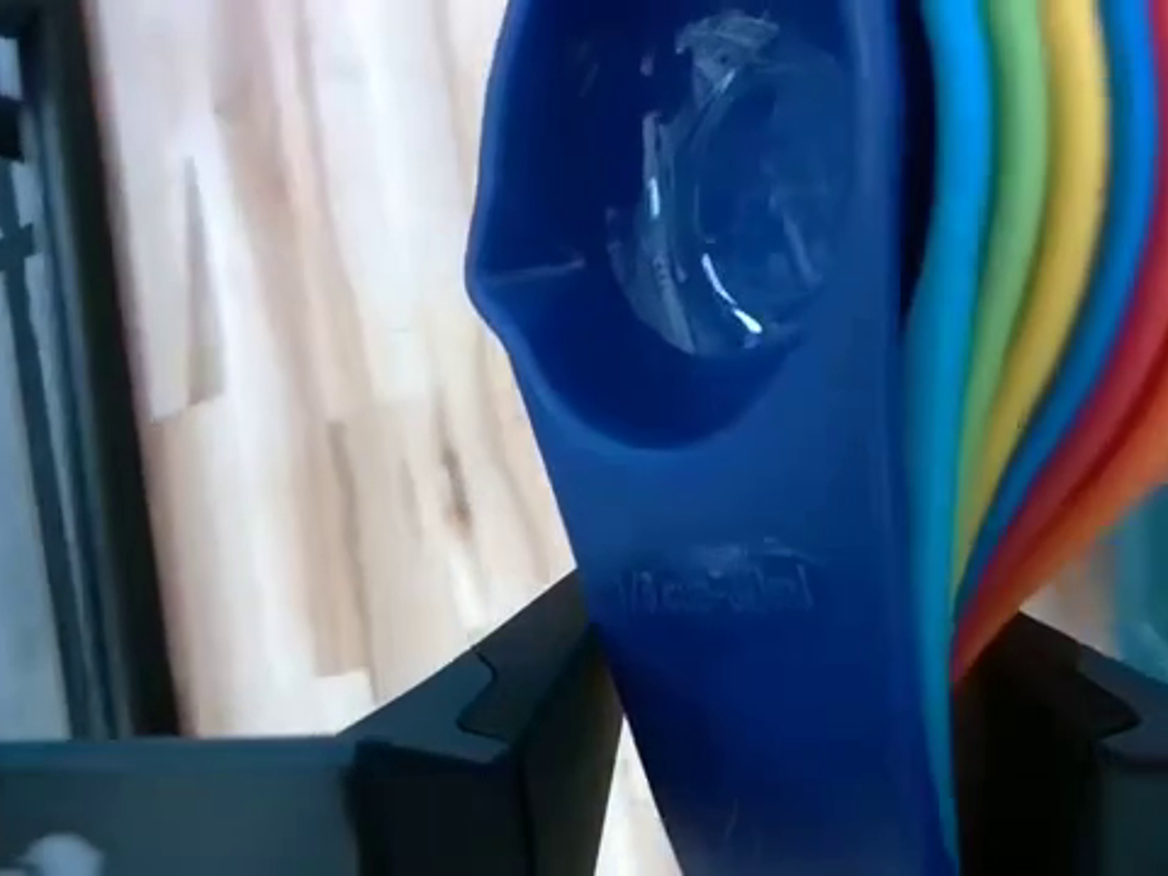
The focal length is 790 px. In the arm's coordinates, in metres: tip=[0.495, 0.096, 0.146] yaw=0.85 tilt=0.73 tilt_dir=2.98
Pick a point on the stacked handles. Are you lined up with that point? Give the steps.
Stacked handles: pixel (777, 658)
Spot straight below the gripper: (747, 580)
Gap right in the picture ~ 0.016 m
Gap up in the picture ~ -0.010 m
Picture right, in the arm's axes = (cos(yaw), sin(yaw)) = (cos(0.85), sin(0.85)) = (0.660, 0.751)
Picture up, in the arm's axes = (-sin(yaw), cos(yaw)) = (-0.751, 0.660)
Move = gap right * picture right + gap up * picture up = 0.016 * (0.660, 0.751) + (-0.010) * (-0.751, 0.660) = (0.018, 0.005) m
Target = tip + move = (0.495, 0.096) + (0.018, 0.005) = (0.513, 0.101) m
Length of the move = sqrt(0.018**2 + 0.005**2) = 0.019 m
Lined up (within 0.02 m)? 0.019 < 0.02, so yes
